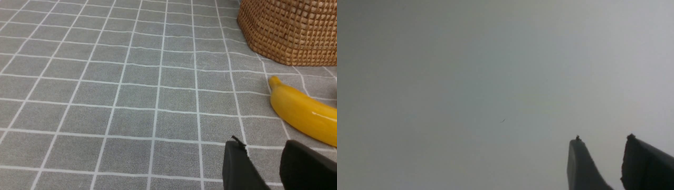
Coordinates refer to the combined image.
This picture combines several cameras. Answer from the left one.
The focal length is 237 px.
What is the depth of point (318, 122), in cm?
23.5
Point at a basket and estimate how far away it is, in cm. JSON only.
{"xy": [289, 32], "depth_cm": 31.1}
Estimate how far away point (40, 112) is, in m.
0.25
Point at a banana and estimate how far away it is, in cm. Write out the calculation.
Position in the image: (303, 110)
Edge pixels: (294, 128), (311, 97)
Size in the image = sqrt((311 - 294)**2 + (128 - 97)**2) = 35 px
Actual size ~ 3.6 cm
Distance from the camera = focal length * actual size / size in the image = 237 * 3.6 / 35 = 24.4 cm
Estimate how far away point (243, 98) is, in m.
0.29
